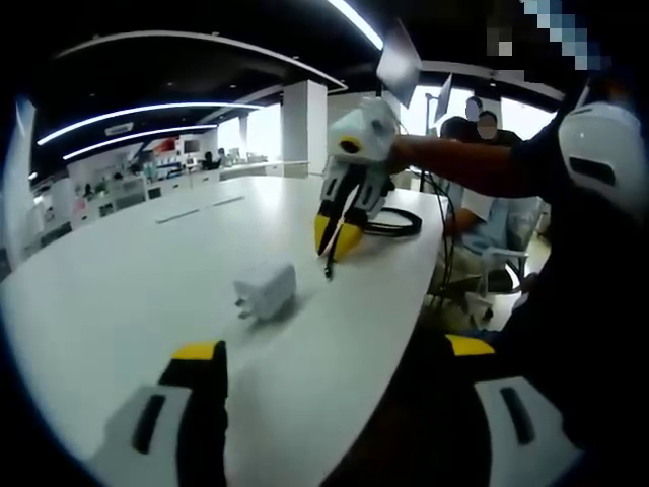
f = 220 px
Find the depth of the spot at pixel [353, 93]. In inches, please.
170.6 inches
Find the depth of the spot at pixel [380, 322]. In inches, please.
6.8 inches
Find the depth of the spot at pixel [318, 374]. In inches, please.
5.0 inches
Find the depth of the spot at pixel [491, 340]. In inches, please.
10.3 inches
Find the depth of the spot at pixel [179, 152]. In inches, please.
199.9 inches
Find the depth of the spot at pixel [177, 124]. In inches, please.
183.0 inches
